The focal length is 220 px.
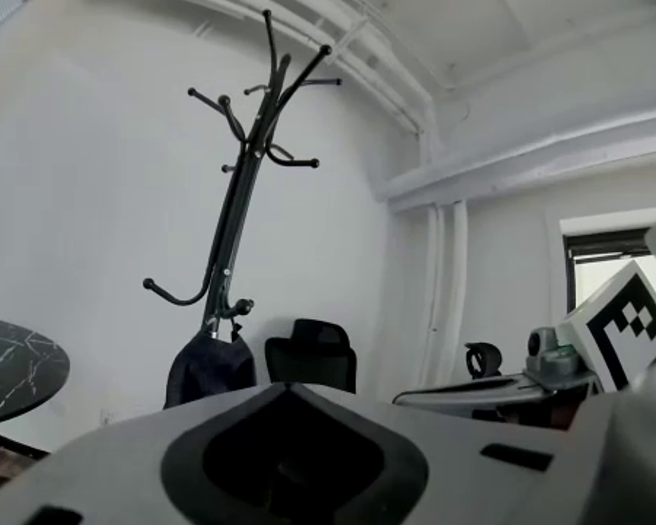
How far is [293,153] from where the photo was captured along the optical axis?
1267 millimetres

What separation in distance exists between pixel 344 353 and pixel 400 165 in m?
1.732

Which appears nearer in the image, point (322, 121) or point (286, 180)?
point (286, 180)

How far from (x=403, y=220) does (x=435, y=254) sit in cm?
44.2

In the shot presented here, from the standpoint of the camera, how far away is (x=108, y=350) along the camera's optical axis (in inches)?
23.12

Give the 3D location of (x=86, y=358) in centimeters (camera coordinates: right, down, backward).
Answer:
(-97.0, 38.8, -52.1)

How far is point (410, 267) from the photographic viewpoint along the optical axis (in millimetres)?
1718

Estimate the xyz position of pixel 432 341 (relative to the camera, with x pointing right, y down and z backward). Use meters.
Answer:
(0.695, 0.506, -1.364)

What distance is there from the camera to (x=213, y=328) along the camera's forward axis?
33.6 centimetres

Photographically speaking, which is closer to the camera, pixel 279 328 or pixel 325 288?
pixel 279 328

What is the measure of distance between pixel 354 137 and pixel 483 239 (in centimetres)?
118.5

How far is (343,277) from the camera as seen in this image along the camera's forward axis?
55.46 inches

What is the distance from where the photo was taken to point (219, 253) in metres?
0.355

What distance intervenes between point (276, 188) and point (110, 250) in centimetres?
87.9

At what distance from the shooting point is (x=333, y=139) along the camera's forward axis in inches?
58.49

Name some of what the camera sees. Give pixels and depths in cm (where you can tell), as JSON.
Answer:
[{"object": "rack", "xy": [239, 196], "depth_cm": 38.4}, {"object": "cap", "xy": [210, 368]}]

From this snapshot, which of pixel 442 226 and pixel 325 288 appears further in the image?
pixel 442 226

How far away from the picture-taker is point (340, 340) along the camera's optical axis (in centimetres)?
114.0
